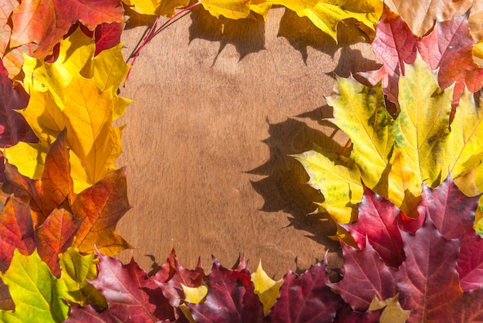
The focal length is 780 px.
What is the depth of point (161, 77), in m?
0.646
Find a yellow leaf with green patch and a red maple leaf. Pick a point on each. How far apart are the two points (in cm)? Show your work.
Yellow leaf with green patch: at (423, 122), depth ≈ 58.6 cm
Red maple leaf: at (177, 278), depth ≈ 56.5 cm
Gap across the image ≈ 21.6 cm
Depth gap = 58.6 - 56.5 = 2.1 cm
Total distance = sqrt(gap across the image^2 + depth gap^2) = sqrt(21.6^2 + 2.1^2) = 21.7 cm
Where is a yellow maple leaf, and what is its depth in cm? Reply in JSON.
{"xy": [75, 108], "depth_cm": 58.9}
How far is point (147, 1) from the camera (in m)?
0.651
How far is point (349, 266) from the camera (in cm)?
53.6
